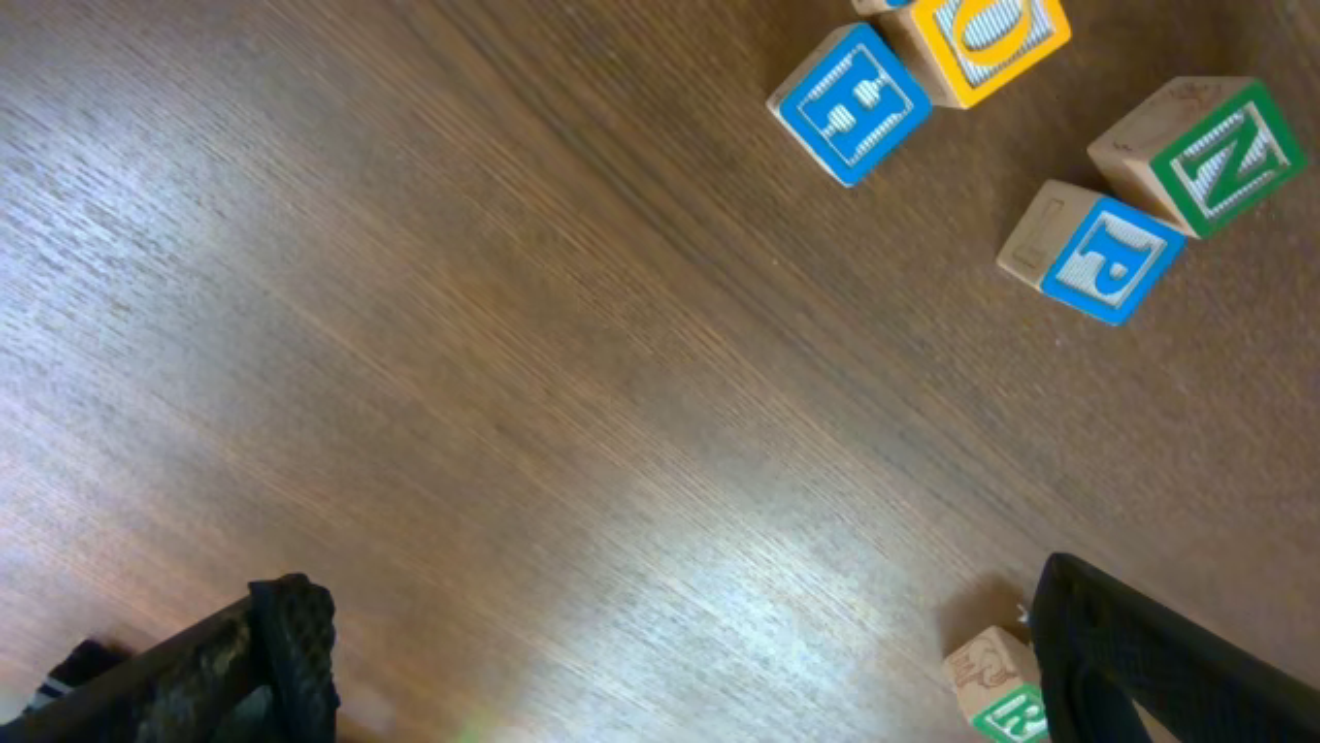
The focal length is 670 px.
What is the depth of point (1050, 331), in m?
0.231
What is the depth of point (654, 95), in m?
0.205
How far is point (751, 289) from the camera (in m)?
0.229
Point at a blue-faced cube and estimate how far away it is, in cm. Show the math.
Pixel: (850, 104)
Endpoints: (810, 57), (893, 148)
Size in the image = √((893 - 810)² + (148 - 57)²) = 123 px
True size ≈ 3.3 cm
Distance from the camera = focal length × true size / size in the image = 670 × 3.3 / 123 = 18.0 cm
